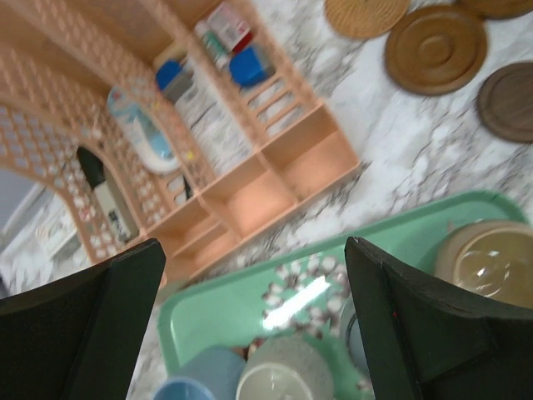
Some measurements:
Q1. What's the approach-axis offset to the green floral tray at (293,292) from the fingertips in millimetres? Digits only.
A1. 90

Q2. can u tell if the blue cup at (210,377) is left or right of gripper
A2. left

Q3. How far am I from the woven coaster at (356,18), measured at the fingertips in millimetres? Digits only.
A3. 381

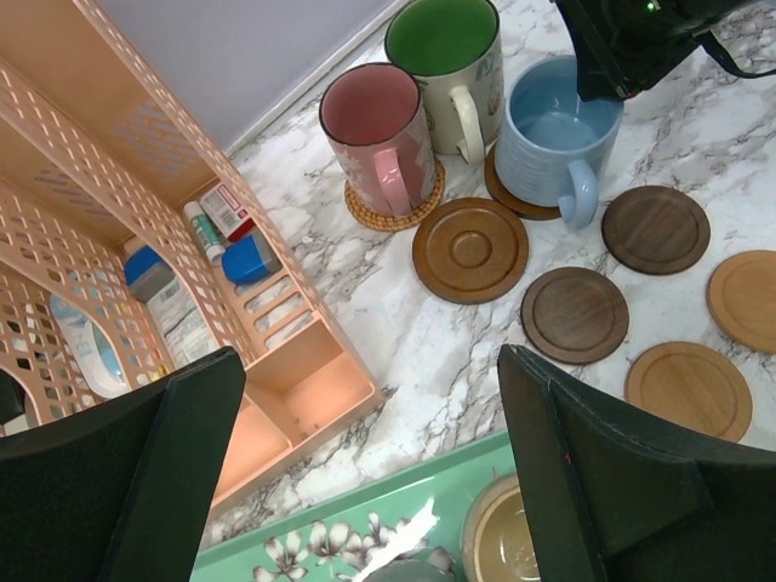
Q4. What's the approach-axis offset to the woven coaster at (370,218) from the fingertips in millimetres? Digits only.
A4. 294

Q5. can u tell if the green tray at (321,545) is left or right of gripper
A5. left

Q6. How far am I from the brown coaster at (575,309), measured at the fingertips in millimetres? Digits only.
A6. 314

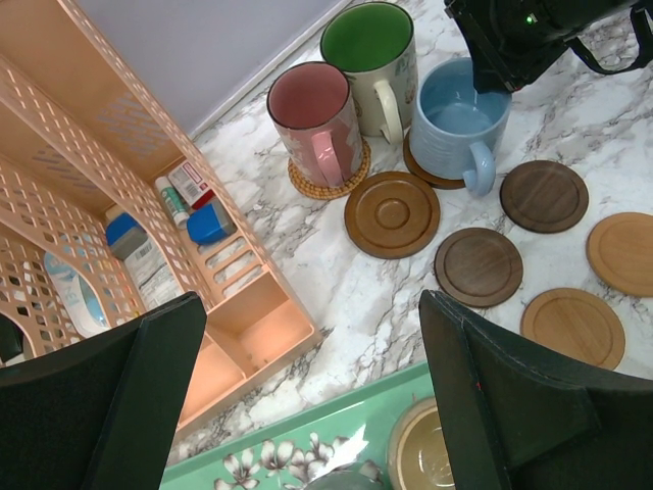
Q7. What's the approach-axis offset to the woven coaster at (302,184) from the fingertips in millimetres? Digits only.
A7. 306

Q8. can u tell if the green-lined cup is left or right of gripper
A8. right

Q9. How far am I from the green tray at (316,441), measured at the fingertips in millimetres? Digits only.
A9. 297

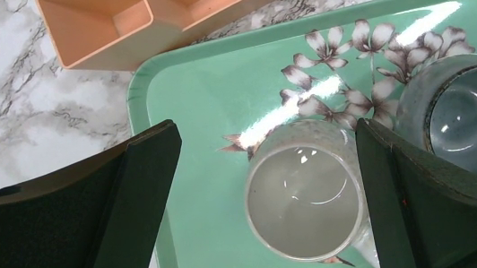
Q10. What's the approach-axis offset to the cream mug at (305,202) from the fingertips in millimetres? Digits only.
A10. 35

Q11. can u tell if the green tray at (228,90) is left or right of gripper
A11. left

